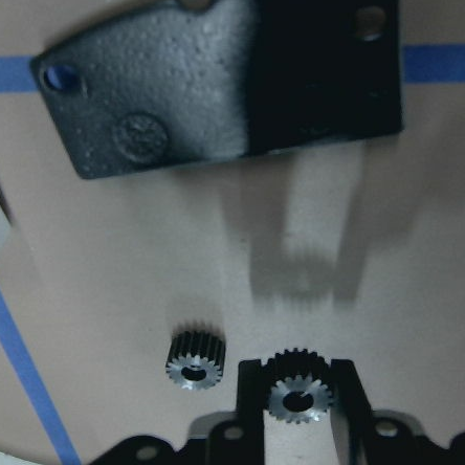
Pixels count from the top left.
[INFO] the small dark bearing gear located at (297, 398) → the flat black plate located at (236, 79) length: 10 centimetres
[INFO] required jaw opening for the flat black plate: 4 centimetres
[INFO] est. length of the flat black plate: 9 centimetres
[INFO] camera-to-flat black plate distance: 12 centimetres
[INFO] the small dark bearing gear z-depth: 15 centimetres
